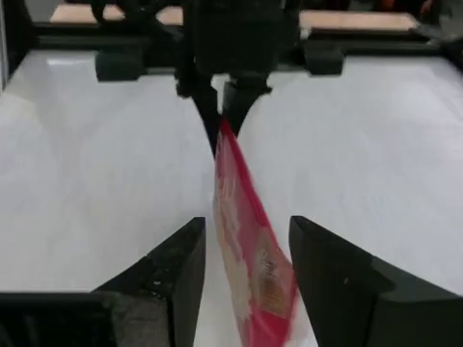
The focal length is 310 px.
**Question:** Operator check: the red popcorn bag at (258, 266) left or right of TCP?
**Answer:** Right.

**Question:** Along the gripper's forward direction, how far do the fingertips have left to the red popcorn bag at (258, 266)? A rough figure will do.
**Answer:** 0.03 metres.

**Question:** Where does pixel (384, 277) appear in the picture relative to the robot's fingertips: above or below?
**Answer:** Below.

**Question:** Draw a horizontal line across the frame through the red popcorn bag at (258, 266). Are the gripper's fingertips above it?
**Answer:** Yes.

